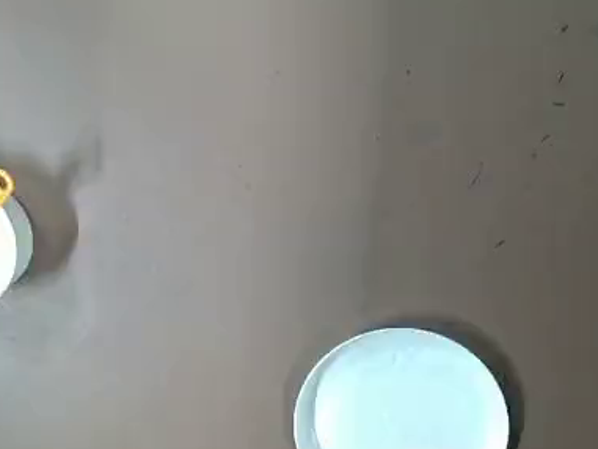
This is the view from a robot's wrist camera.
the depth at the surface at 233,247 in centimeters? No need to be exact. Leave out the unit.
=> 52
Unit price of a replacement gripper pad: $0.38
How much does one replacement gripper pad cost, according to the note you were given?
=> $0.38
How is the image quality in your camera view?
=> Somewhat soft, with bright areas washed out
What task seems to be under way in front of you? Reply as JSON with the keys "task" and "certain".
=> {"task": "unclear, possibly handling the round pale objects on a flat surface", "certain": false}
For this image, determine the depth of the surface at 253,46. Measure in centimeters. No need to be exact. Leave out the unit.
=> 50
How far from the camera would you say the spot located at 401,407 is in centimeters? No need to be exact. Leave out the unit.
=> 51
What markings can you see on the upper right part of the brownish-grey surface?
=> Small, scattered dark marks or specks
